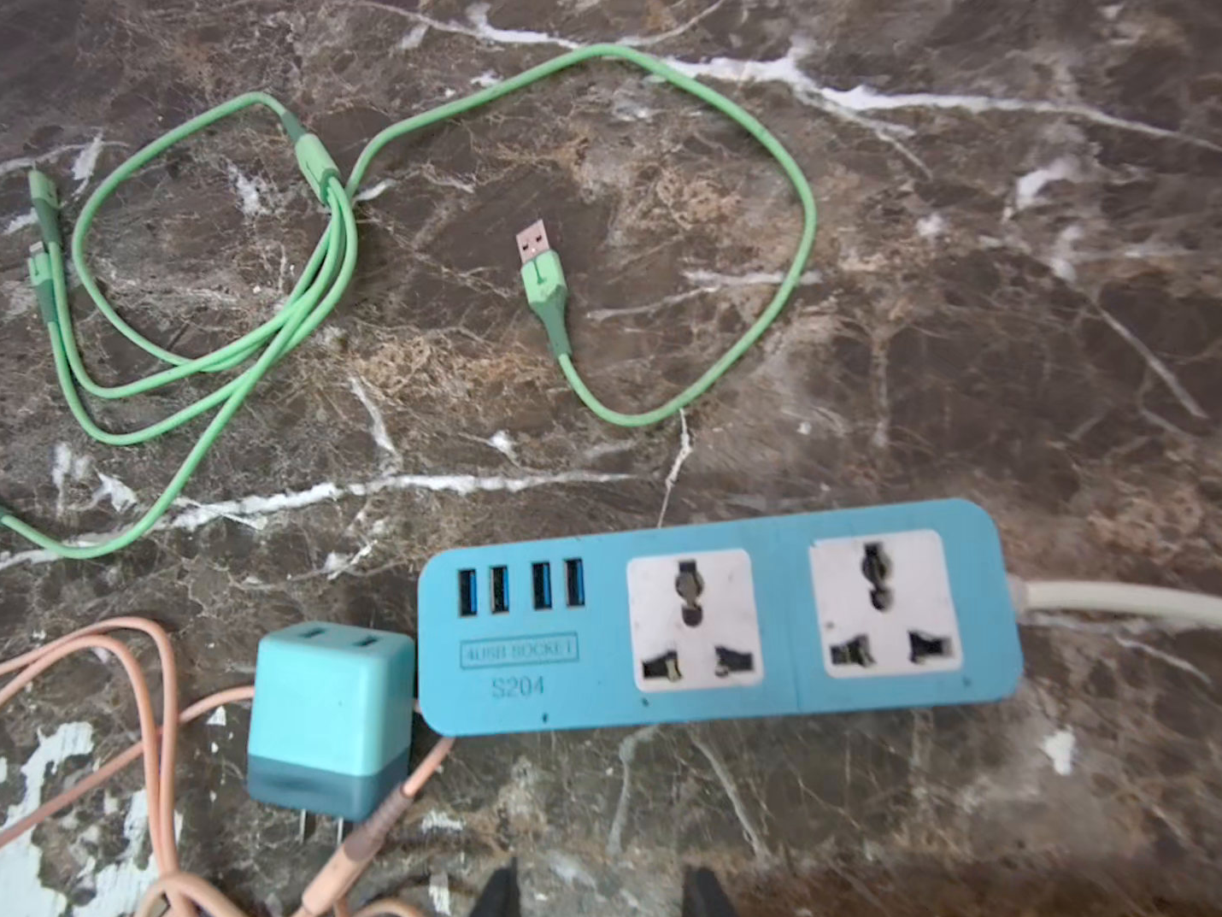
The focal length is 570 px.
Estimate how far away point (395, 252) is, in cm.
22.5
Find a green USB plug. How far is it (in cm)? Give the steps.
Position in the image: (539, 261)
Endpoints: (531, 225), (561, 356)
Span in pixels = √((561 − 531)² + (356 − 225)²) = 134 px
Real span ≈ 5.0 cm
Distance from the camera = focal length × real span / span in pixels = 570 × 5.0 / 134 = 21.3 cm
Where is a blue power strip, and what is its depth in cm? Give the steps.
Position in the image: (847, 609)
Endpoints: (418, 644), (1010, 597)
Span in pixels = √((1010 − 418)² + (644 − 597)²) = 594 px
Real span ≈ 15.9 cm
Distance from the camera = focal length × real span / span in pixels = 570 × 15.9 / 594 = 15.3 cm
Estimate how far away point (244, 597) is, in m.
0.21
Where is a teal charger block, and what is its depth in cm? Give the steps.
Position in the image: (328, 741)
Endpoints: (252, 712), (411, 729)
Span in pixels = √((411 − 252)² + (729 − 712)²) = 160 px
Real span ≈ 4.5 cm
Distance from the camera = focal length × real span / span in pixels = 570 × 4.5 / 160 = 16.0 cm
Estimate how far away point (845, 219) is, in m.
0.20
